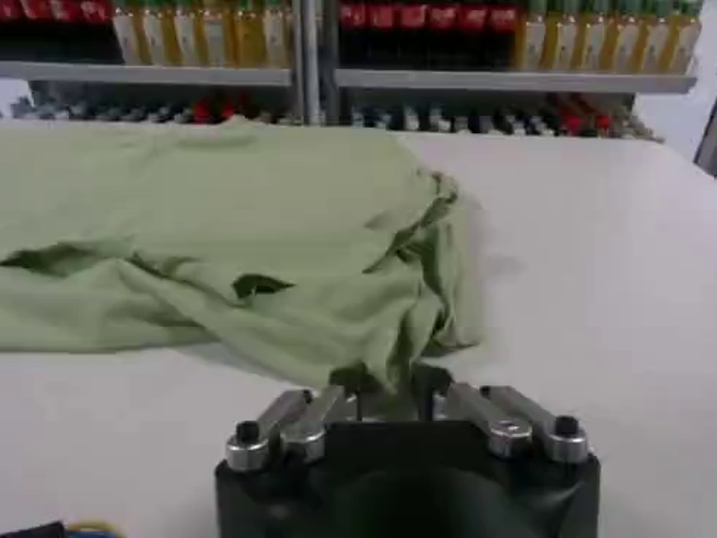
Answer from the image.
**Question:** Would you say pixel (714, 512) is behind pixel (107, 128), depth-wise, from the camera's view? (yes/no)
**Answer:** no

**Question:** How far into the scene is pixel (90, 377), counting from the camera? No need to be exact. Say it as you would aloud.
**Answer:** two hundred thirty-one millimetres

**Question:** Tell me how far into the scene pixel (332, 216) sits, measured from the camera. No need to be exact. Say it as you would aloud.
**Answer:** three hundred seventy-one millimetres

